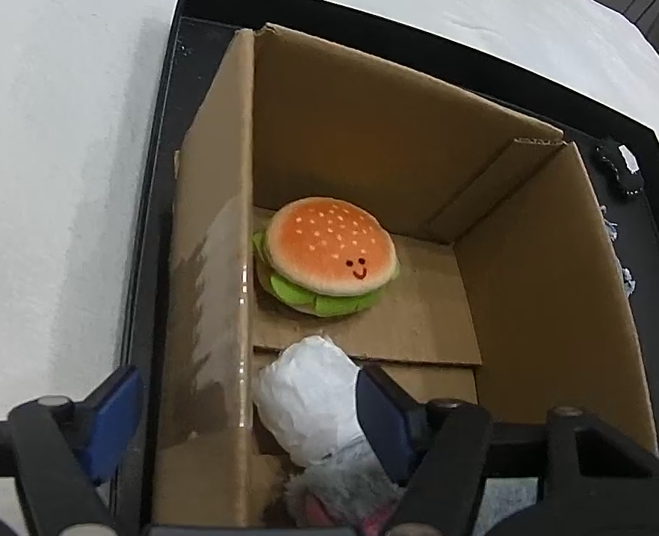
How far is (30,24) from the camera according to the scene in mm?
256

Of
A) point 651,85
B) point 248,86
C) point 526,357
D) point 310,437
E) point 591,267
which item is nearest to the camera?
point 248,86

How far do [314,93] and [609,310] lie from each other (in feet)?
0.43

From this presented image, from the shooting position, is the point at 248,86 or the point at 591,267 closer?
the point at 248,86

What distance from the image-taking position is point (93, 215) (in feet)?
0.72

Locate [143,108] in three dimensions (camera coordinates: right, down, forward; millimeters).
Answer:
(-91, -79, 259)

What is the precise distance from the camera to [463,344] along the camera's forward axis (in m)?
0.25

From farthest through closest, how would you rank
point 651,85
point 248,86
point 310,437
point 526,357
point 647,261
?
point 651,85 → point 647,261 → point 526,357 → point 310,437 → point 248,86

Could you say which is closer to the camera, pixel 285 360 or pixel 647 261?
pixel 285 360

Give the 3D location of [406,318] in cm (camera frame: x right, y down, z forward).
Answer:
(3.3, 2.2, 24.1)

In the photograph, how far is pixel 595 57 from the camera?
1.740ft

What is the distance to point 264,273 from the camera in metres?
0.20

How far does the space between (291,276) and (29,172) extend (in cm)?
12.6

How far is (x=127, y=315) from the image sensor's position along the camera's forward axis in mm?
200

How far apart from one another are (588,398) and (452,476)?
13.4 cm

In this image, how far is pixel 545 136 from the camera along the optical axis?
21.3cm

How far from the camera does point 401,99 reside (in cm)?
19.2

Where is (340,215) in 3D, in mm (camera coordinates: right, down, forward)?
(4, -20, 214)

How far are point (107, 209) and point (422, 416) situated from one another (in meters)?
0.17

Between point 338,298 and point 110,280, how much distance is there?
0.294ft

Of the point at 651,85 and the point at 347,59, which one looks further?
the point at 651,85

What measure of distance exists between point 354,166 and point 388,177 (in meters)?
0.02

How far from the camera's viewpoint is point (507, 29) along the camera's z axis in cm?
47.5
